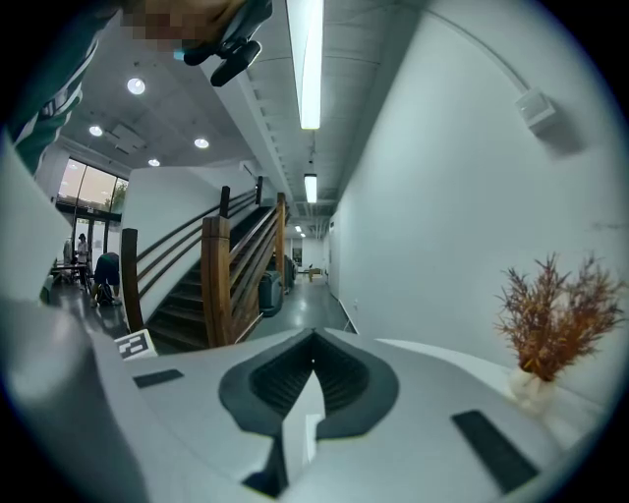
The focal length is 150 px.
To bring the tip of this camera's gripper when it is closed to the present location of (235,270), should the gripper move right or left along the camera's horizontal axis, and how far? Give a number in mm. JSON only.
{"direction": "left", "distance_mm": 827}

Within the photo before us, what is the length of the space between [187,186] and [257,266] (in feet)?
6.55

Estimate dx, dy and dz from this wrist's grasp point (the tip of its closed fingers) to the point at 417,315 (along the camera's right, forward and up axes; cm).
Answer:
(51.3, 51.5, -25.5)

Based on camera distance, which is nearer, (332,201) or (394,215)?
(394,215)

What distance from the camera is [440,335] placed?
1.451 feet

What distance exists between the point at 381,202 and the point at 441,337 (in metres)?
0.96

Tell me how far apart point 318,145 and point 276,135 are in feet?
2.02

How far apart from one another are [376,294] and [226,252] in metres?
1.29

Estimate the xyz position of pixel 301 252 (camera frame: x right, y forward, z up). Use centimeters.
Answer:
(-43.5, 456.5, 2.6)

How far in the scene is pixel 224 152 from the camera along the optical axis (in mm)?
2411

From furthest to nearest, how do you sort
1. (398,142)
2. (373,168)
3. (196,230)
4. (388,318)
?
(196,230), (373,168), (388,318), (398,142)

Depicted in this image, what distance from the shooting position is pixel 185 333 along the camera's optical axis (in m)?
1.24

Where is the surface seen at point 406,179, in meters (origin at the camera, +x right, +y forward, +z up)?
(0.513, 0.708, 0.421)

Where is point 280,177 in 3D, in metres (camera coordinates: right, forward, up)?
(-0.609, 2.401, 1.346)

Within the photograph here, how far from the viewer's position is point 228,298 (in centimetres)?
111.6

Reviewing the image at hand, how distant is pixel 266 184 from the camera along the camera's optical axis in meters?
4.79

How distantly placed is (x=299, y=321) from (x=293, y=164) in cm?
263.5

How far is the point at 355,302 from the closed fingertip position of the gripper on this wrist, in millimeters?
1852

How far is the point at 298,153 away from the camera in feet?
6.74

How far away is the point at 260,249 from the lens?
83.53 inches

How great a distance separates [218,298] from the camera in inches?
39.45

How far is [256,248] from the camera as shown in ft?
6.21

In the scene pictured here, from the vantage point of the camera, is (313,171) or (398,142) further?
(313,171)

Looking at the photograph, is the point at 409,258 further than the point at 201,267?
No

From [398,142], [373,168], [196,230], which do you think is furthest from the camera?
[196,230]

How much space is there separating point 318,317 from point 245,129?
276.4 centimetres

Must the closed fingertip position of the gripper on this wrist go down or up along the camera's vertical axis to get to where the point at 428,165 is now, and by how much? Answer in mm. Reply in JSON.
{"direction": "up", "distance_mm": 454}
